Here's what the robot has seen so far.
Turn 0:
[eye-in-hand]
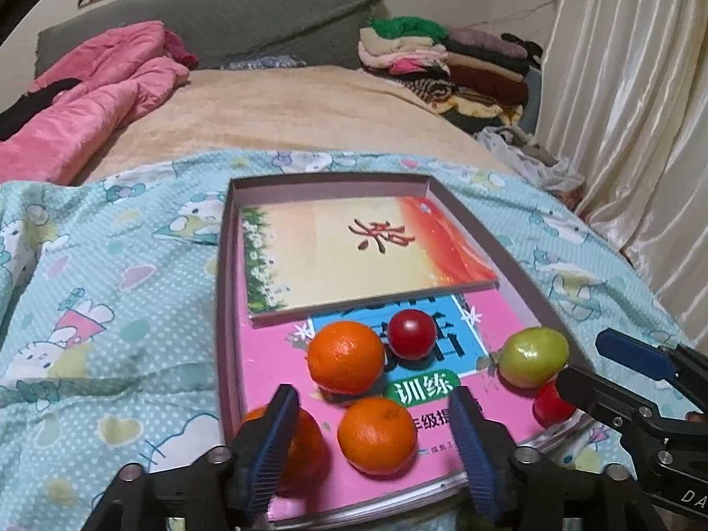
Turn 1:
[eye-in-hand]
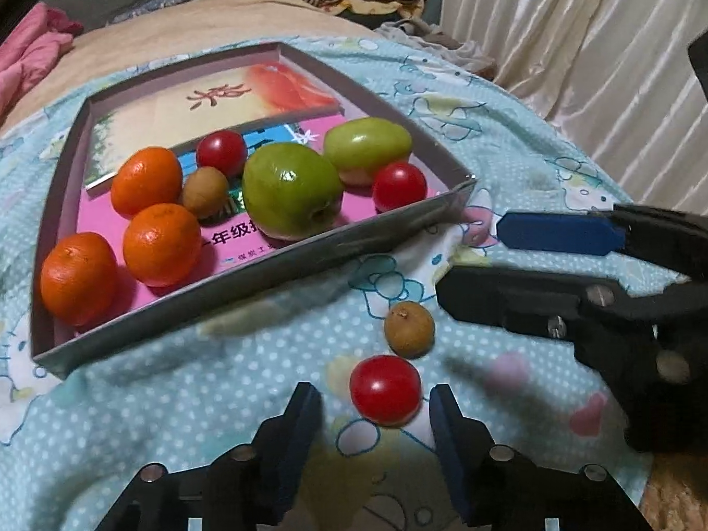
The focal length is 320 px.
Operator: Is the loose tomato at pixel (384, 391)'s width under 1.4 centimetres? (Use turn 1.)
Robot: no
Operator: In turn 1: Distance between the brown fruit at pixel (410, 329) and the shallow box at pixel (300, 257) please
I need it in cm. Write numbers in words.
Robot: six centimetres
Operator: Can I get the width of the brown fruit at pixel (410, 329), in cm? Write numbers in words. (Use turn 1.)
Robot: two centimetres
